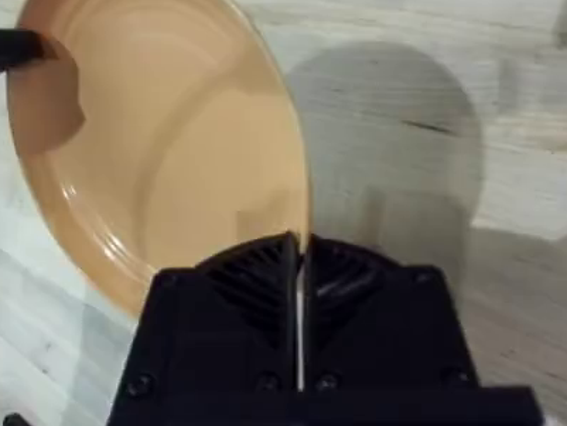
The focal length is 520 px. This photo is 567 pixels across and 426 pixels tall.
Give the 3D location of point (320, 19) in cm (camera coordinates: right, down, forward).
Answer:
(2.6, -13.9, 36.6)

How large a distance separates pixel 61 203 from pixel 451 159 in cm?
22.2

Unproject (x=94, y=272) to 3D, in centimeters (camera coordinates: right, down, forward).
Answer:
(-9.3, 2.9, 25.6)

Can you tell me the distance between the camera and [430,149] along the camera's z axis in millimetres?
318

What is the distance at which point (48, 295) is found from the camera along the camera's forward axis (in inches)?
21.08

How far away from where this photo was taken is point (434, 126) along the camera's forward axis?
12.48 inches

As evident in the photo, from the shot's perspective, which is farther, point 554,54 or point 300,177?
point 554,54

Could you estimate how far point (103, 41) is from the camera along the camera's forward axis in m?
0.230

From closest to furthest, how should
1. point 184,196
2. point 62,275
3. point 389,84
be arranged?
point 184,196, point 389,84, point 62,275

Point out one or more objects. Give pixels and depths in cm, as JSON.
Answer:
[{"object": "plate", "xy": [166, 149], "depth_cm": 23.0}]

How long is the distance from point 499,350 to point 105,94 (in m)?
0.249

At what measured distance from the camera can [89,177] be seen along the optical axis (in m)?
0.260

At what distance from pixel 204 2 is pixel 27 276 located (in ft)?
1.493

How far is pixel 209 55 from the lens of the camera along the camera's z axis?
0.210m

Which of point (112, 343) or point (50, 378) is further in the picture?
point (50, 378)

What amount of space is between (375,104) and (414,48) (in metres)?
0.042

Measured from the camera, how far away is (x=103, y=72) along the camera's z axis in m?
0.235

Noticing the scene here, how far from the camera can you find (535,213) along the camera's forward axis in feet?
0.933
